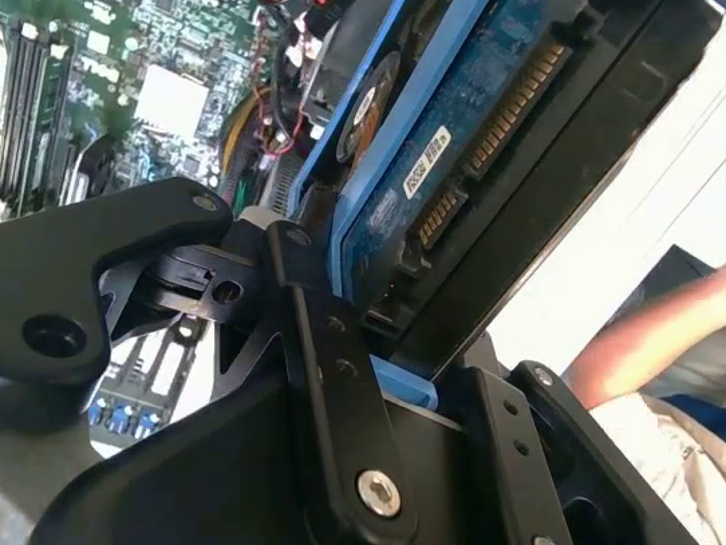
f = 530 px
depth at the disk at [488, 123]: 3.6 in.
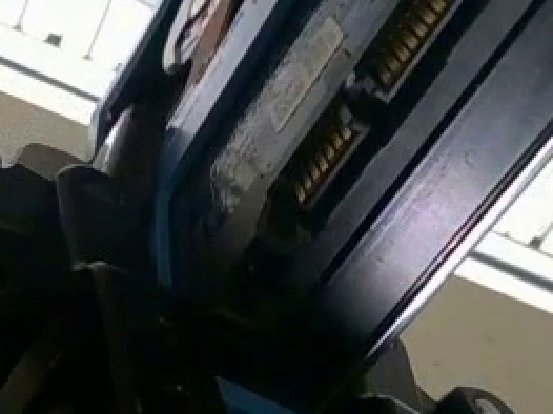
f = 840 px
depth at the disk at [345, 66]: 4.2 in.
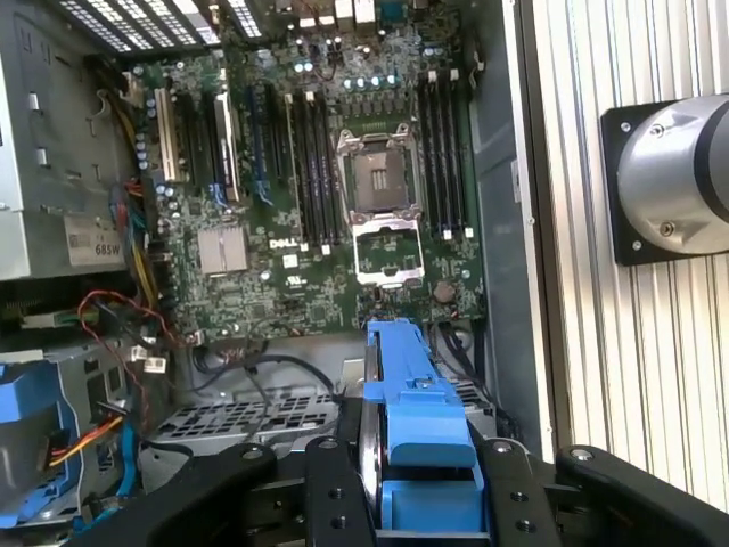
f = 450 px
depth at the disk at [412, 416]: 4.2 in.
